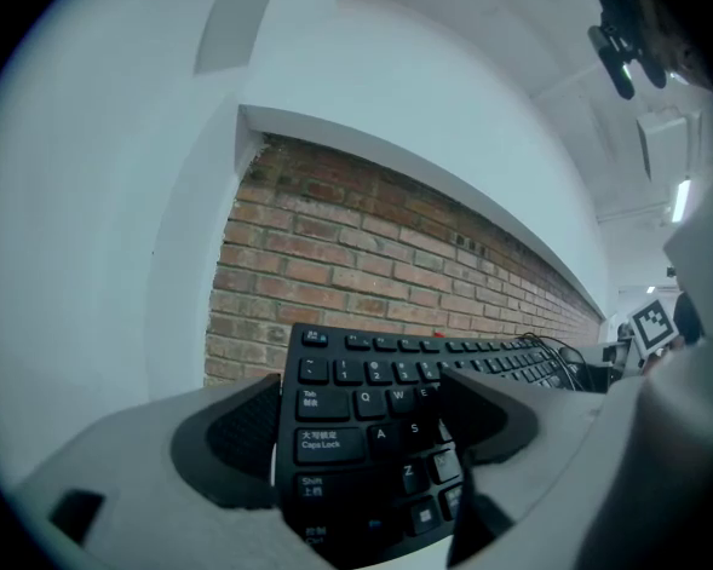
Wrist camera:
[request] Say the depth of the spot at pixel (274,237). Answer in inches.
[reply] 17.1 inches
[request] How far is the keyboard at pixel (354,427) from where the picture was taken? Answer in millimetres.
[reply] 76 millimetres
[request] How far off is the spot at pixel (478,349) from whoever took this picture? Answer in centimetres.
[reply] 12.7 centimetres
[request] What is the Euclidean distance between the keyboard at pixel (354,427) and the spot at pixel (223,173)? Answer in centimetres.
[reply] 51.9 centimetres
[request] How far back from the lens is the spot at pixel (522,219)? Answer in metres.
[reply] 0.516 metres
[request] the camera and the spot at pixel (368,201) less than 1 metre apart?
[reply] Yes
